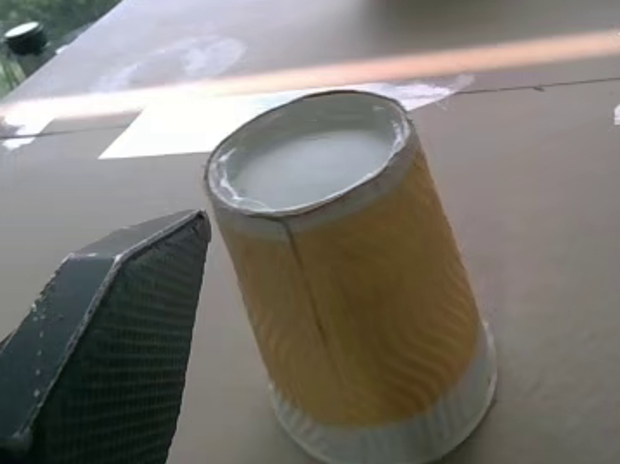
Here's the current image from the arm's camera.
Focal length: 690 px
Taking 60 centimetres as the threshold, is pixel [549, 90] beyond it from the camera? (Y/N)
N.
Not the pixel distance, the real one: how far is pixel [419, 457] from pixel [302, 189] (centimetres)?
7.8 centimetres.
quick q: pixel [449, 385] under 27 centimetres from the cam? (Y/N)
Y.
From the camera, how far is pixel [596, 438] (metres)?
0.172 metres.
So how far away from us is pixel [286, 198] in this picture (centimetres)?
15.3 centimetres.
